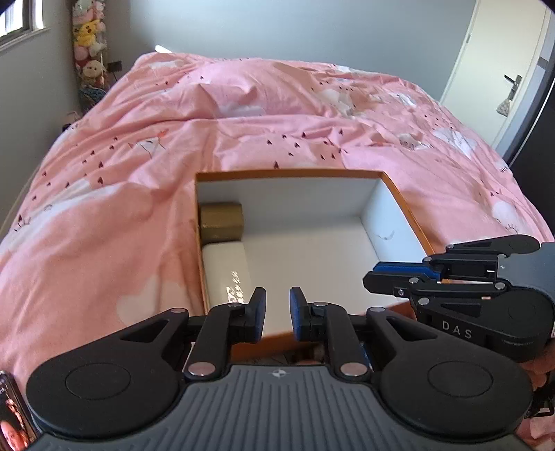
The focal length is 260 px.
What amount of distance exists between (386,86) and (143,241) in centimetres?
132.9

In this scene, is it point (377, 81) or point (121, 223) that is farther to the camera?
point (377, 81)

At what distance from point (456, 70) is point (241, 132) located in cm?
255.4

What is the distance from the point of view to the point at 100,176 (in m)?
0.364

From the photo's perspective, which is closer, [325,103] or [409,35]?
[325,103]

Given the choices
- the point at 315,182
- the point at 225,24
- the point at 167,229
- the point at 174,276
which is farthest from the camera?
the point at 225,24

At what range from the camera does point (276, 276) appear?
37.8 cm

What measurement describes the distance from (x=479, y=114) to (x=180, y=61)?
7.816 feet

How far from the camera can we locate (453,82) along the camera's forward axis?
1.813 m

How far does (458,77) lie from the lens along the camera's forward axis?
5.677 feet

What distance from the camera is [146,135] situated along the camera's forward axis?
1.603ft

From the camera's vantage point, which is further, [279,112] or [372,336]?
[279,112]

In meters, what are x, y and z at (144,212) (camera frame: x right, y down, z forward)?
(-0.196, -0.029, 0.343)

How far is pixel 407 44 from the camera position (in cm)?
161.2

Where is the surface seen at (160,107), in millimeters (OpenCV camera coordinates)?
(-298, -315, 554)

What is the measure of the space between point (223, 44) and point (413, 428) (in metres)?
2.157

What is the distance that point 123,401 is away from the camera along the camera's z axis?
0.043 m

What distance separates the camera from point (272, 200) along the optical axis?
391 millimetres

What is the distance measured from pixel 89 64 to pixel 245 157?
185.0 cm

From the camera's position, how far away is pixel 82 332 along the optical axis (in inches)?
6.47

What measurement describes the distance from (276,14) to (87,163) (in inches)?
72.21

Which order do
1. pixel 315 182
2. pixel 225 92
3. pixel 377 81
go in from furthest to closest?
pixel 377 81 > pixel 225 92 > pixel 315 182

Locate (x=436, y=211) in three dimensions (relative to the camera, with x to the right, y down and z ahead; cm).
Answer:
(28.5, -3.6, 40.2)
